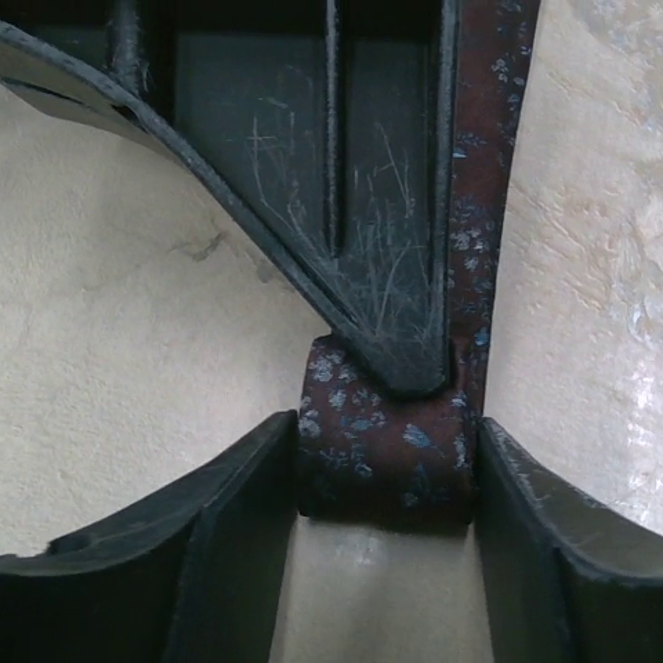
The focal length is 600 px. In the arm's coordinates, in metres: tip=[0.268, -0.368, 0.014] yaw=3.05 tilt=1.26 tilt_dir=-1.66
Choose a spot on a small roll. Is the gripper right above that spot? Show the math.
Small roll: at (387, 463)
Going straight down, the gripper lands at: (384, 432)
Offset right in the image: about 0.002 m
Offset up in the image: about -0.012 m
Image right, in the arm's axes = (cos(yaw), sin(yaw)) = (cos(3.05), sin(3.05)) = (-0.996, 0.091)
Image up, in the arm's axes = (-sin(yaw), cos(yaw)) = (-0.091, -0.996)
Move = offset right * image right + offset up * image up = 0.002 * (-0.996, 0.091) + (-0.012) * (-0.091, -0.996) = (-0.001, 0.012) m
Goal = tip + move = (0.268, -0.368) + (-0.001, 0.012) = (0.267, -0.356) m
Distance to move = sqrt((-0.001)^2 + 0.012^2) = 0.012 m
Lined up (within 0.02 m)? 0.012 < 0.02, so yes
